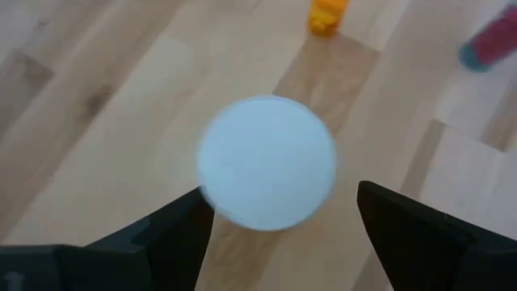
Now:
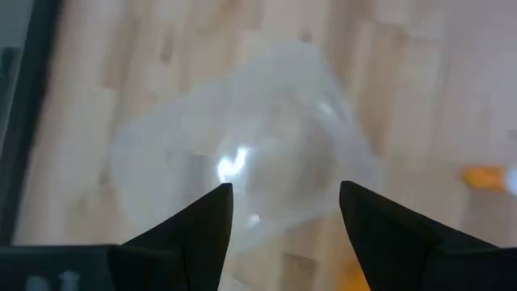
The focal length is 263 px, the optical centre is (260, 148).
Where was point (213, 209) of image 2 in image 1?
on the gripper
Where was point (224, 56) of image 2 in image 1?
out of view
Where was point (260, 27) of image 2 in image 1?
out of view
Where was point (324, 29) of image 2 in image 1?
out of view
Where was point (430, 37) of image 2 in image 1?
out of view
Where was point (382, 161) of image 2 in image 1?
out of view
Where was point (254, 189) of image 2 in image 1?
out of view
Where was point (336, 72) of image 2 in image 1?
out of view
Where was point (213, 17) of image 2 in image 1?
out of view
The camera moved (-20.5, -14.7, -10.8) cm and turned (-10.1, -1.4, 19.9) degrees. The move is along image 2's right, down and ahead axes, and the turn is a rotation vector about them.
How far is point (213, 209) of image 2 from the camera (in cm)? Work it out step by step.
Same point in image 1: it moves with the camera, so can't triangulate
Estimated depth ≈ 7.9 cm
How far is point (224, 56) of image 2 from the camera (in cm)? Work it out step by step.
Same point in image 1: out of view, so can't triangulate
Estimated depth ≈ 29.0 cm
